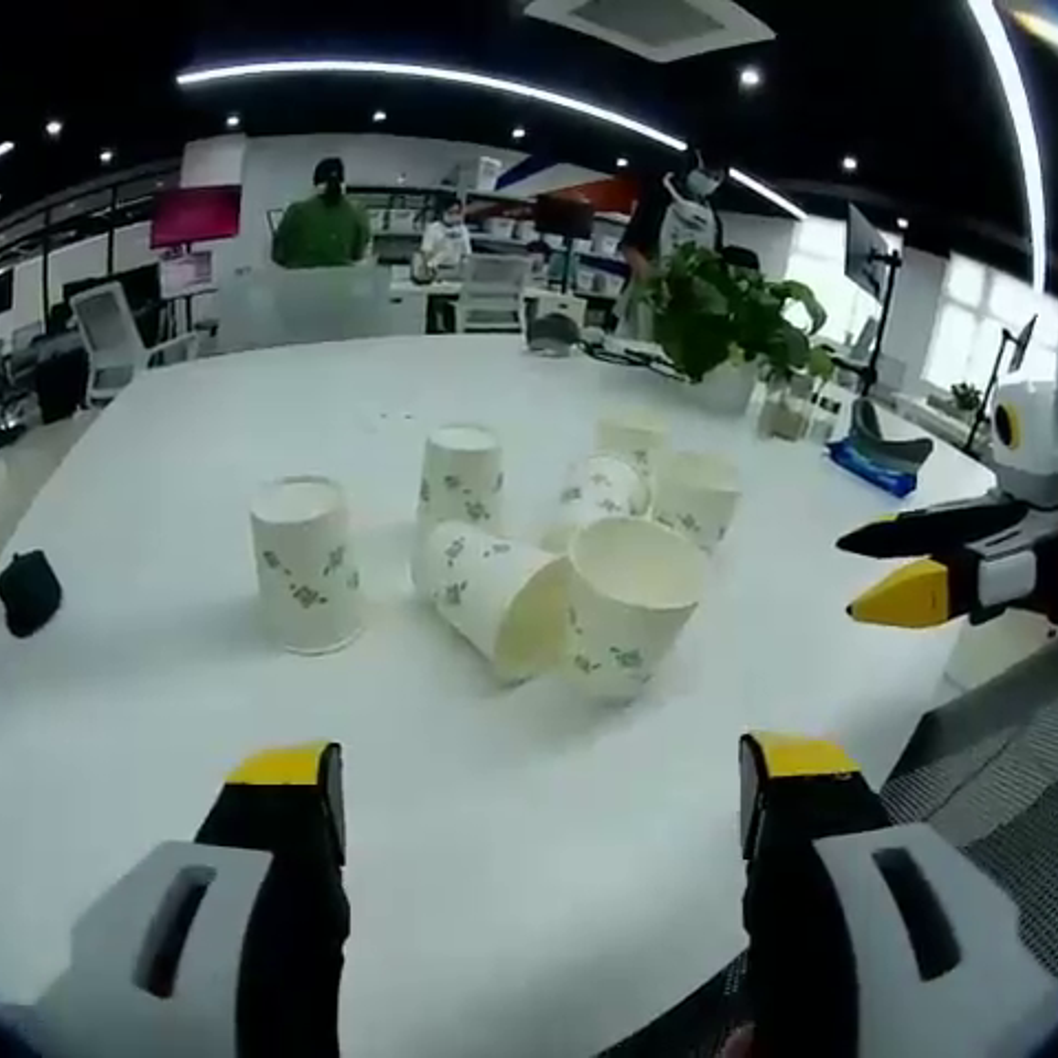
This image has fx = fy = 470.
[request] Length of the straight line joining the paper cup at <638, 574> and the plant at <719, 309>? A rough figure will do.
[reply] 24 inches
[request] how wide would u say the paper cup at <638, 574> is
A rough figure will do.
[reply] 2 inches
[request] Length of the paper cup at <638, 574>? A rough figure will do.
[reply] 4 inches
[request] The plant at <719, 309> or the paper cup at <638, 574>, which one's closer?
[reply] the paper cup
